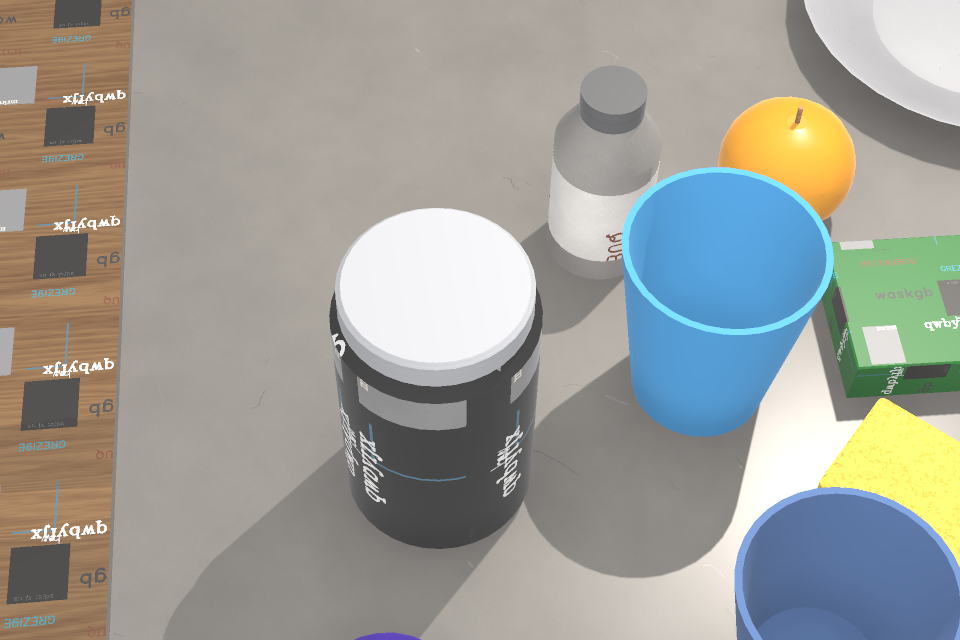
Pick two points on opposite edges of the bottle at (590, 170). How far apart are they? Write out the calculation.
Physical span ≈ 4.9 cm
Edges: (552, 168), (657, 176)
Span in pixels = √((657 − 552)² + (176 − 168)²) = 105 px
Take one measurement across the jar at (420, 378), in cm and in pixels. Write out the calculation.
Physical span ≈ 7.9 cm
Edges: (336, 378), (537, 378)
Span in pixels = 537 − 336 = 201 px
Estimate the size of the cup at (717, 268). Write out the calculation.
Physical span ≈ 12.1 cm
Edges: (639, 402), (770, 178)
Span in pixels = √((770 − 639)² + (402 − 178)²) = 259 px
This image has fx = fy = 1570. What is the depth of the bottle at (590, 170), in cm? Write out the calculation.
Depth = focal length × physical span ÷ span in pixels = 1570 × 4.9 ÷ 105 = 73.3 cm
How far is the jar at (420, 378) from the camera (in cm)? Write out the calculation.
Depth = focal length × physical span ÷ span in pixels = 1570 × 7.9 ÷ 201 = 61.7 cm
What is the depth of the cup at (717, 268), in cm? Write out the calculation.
Depth = focal length × physical span ÷ span in pixels = 1570 × 12.1 ÷ 259 = 73.3 cm
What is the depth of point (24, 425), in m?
1.43
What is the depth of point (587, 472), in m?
0.71
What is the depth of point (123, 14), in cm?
173.0
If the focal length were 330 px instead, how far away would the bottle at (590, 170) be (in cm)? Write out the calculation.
Depth = focal length × physical span ÷ span in pixels = 330 × 4.9 ÷ 105 = 15.4 cm
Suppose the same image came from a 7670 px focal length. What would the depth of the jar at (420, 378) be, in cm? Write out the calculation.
Depth = focal length × physical span ÷ span in pixels = 7670 × 7.9 ÷ 201 = 301.5 cm
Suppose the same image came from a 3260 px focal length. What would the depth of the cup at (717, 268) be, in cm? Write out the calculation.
Depth = focal length × physical span ÷ span in pixels = 3260 × 12.1 ÷ 259 = 152.3 cm
